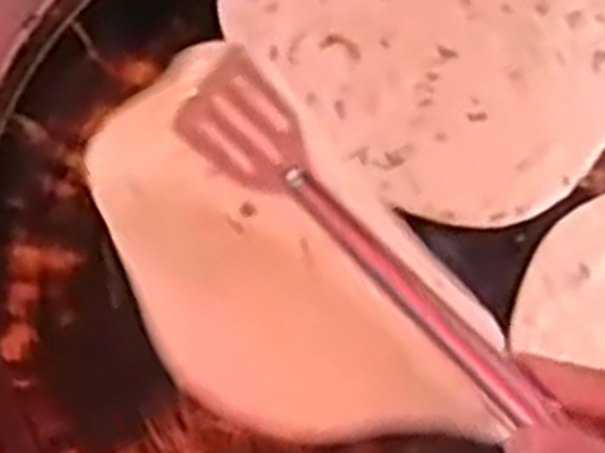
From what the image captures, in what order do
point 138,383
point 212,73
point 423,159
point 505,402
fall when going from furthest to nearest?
point 423,159 > point 138,383 > point 212,73 > point 505,402

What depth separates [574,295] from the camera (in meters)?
0.675

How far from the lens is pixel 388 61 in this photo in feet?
2.412

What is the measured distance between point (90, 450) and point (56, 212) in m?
0.137

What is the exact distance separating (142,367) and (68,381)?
0.039 m

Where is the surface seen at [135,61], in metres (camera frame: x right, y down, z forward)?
(-0.098, -0.097, 0.731)

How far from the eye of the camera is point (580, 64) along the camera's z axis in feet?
2.424

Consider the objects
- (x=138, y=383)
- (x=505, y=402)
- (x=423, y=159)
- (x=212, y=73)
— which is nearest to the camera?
(x=505, y=402)

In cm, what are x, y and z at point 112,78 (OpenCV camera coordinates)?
(-11.1, -8.6, 72.5)

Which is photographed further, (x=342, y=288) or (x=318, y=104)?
(x=318, y=104)

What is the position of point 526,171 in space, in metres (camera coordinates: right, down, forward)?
(0.128, -0.031, 0.712)

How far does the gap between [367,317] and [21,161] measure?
0.863 ft

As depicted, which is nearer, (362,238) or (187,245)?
(362,238)

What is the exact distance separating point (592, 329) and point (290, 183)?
0.228m

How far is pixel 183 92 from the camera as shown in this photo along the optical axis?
0.543 meters

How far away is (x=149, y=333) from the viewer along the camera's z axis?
0.651m

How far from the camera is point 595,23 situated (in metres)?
0.750

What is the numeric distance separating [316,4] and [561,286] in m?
0.225

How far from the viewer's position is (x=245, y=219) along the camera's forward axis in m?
0.536

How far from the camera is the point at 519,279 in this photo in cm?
68.7

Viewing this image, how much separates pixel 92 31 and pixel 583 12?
11.60 inches

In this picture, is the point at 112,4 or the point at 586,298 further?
the point at 112,4

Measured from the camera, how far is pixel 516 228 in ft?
2.289
